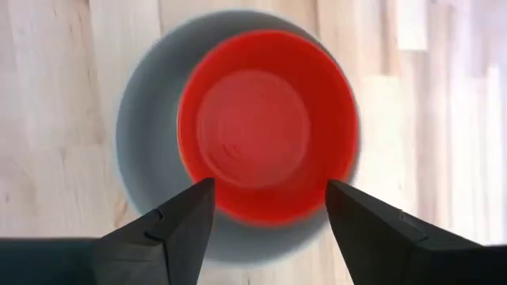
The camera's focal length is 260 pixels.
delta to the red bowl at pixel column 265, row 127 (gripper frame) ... left: 0.00 metres, up: 0.00 metres, forward: 0.08 metres
